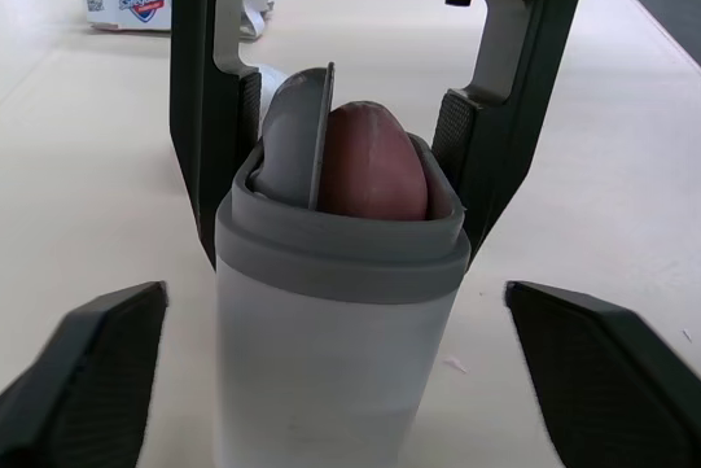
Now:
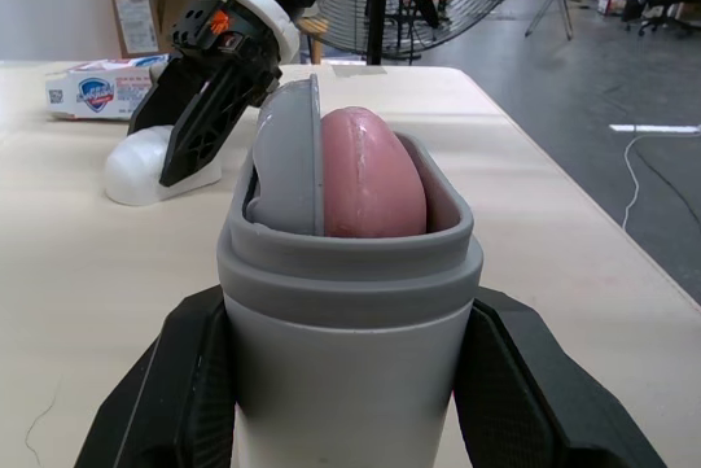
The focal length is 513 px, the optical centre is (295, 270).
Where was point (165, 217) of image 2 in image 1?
hidden
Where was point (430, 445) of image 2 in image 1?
on the gripper
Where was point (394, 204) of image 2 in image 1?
moved
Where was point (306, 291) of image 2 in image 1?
moved
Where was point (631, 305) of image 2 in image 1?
out of view
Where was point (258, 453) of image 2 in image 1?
on the gripper
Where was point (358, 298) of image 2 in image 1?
moved
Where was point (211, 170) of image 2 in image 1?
hidden
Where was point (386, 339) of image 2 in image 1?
moved
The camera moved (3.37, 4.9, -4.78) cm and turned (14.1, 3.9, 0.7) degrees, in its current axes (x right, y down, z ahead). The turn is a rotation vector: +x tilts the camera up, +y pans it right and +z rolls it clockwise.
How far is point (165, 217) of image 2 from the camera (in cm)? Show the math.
In image 1: hidden, so can't triangulate
Depth ≈ 27.6 cm
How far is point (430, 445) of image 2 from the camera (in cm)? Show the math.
In image 1: it moves with the camera, so can't triangulate
Depth ≈ 9.0 cm
